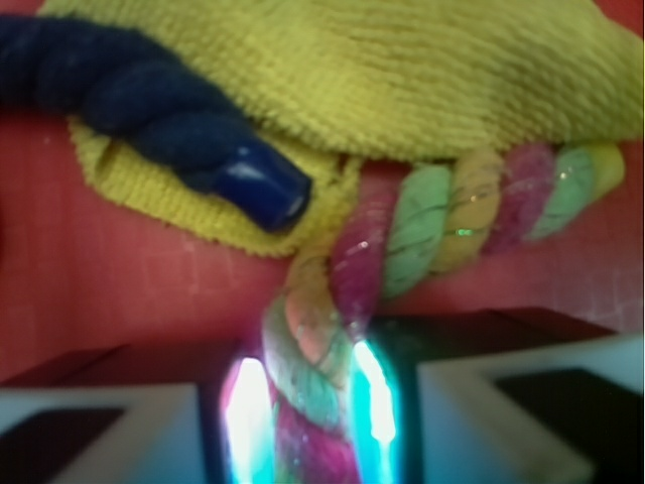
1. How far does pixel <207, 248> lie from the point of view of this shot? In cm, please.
6 centimeters
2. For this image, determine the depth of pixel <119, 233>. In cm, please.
6 centimeters
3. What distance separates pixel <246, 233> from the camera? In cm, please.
6 centimeters
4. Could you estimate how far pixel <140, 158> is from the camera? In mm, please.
61 millimeters
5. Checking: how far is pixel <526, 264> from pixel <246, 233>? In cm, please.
6 centimeters
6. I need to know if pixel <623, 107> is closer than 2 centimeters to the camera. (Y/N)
N
